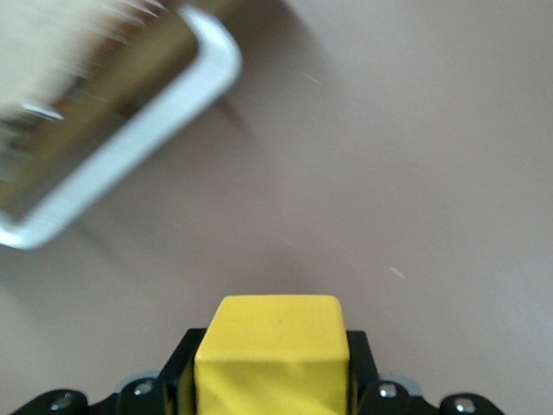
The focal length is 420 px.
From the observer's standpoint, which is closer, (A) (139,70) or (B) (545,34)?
(A) (139,70)

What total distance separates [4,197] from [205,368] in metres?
0.16

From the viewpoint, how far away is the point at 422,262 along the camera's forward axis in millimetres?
377

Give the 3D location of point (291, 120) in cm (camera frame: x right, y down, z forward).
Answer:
(1.4, -7.6, 36.3)

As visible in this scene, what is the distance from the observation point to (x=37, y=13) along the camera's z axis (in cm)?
23.9

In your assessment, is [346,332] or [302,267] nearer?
[346,332]

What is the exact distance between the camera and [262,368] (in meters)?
0.13

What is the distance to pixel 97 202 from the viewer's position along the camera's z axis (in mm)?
385

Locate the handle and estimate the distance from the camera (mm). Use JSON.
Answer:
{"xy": [120, 154], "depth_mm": 224}

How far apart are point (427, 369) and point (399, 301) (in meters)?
0.08

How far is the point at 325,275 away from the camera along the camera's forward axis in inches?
15.14

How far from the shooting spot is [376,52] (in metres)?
0.35

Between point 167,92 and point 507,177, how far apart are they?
0.981ft

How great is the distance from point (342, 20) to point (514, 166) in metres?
0.20

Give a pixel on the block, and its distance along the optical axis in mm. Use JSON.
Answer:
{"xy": [272, 367], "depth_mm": 130}

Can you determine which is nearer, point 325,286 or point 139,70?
point 139,70

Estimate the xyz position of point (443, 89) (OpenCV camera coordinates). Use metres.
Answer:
(0.144, -0.102, 0.350)

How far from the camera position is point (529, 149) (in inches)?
13.95

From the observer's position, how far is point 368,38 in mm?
348
